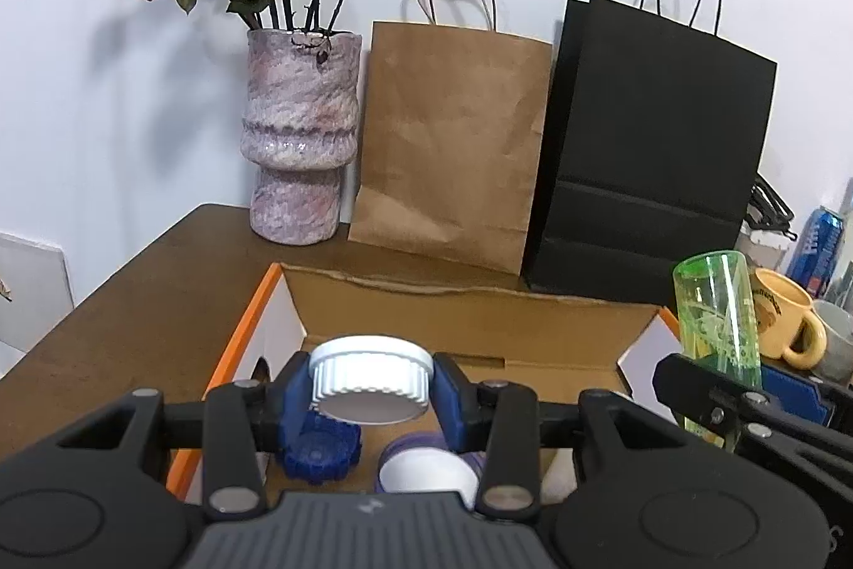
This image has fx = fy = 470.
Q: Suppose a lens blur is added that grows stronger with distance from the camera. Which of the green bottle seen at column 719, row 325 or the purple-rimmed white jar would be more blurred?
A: the purple-rimmed white jar
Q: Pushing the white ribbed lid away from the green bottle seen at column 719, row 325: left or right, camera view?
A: left
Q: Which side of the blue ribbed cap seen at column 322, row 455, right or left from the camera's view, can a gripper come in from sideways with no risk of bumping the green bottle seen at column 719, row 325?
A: left
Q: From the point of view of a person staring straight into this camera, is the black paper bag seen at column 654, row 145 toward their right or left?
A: left
